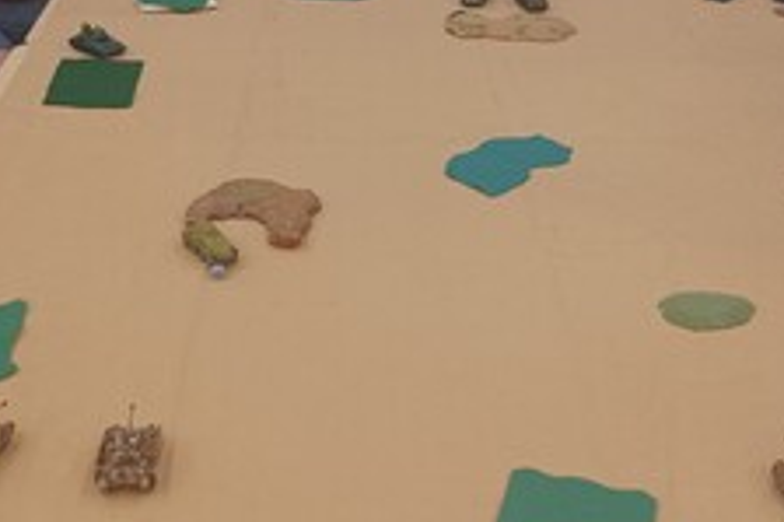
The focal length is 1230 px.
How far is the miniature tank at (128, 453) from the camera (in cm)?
137.3
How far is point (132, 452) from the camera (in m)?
1.351
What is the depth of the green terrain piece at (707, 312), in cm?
163.9
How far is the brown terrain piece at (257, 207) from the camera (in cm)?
181.6
